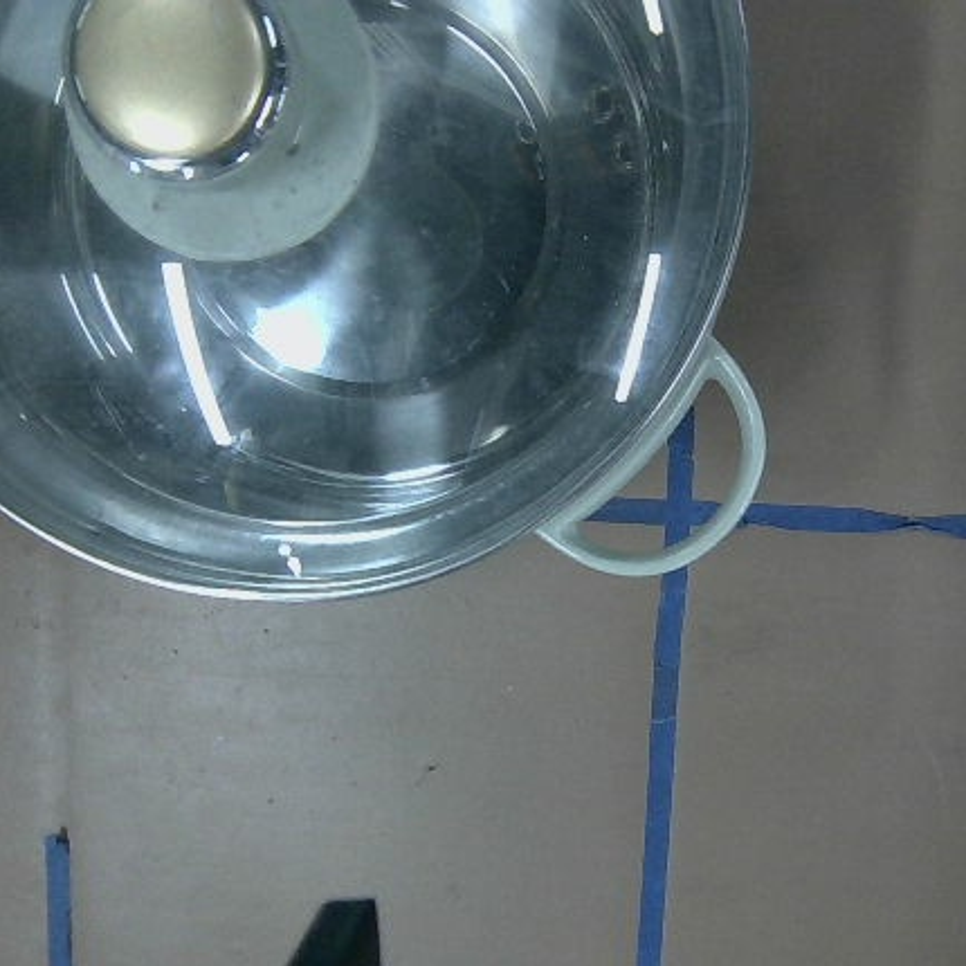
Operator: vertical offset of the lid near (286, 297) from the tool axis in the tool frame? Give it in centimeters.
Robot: up 11.8 centimeters
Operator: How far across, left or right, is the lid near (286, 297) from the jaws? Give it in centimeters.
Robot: left 12.6 centimeters
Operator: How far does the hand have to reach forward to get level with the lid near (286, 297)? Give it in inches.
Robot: 8.5 inches
